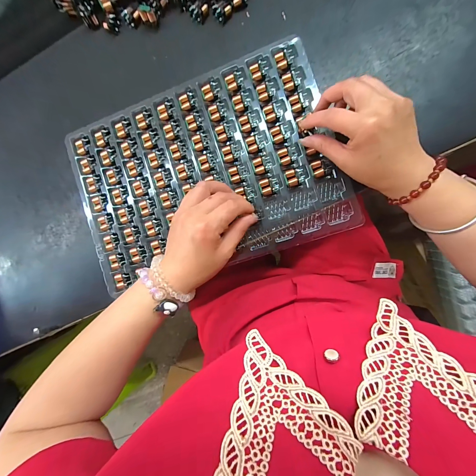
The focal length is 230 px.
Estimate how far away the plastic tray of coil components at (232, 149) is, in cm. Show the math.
Opposite edges: (97, 255), (349, 178)
Real span ≈ 34.3 cm
Span in pixels = √((349 − 97)² + (255 − 178)²) = 264 px
Distance = focal length × real span ÷ span in pixels = 230 × 34.3 ÷ 264 = 29.9 cm
